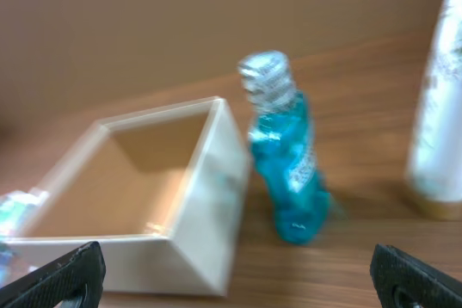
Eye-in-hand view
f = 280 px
**Along the tool's pointing axis, how far past the tip is the blue mouthwash bottle at x=280, y=130 (millimeters)? Digits only.**
121

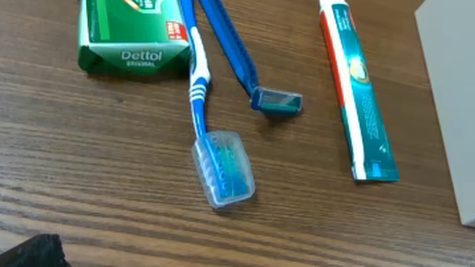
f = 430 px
**Along the tool's pointing axis, how far past the tip is the toothpaste tube at x=373, y=164 (millimeters)? Digits only.**
136

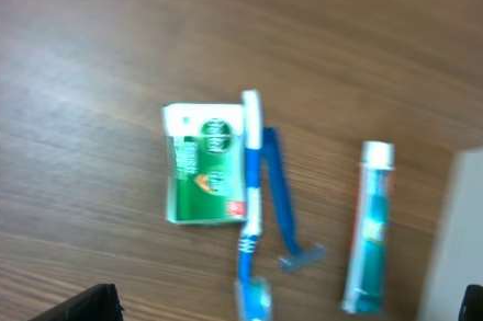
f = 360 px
**Along the tool's pointing axis, how far past the tip is the toothpaste tube at x=362, y=301 (millimeters)? Digits only.**
148

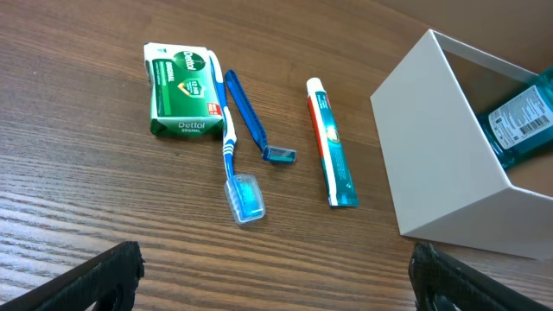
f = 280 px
**Along the tool's pointing axis, how far past the tip is the green soap box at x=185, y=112 (millimeters)? Digits only.**
137

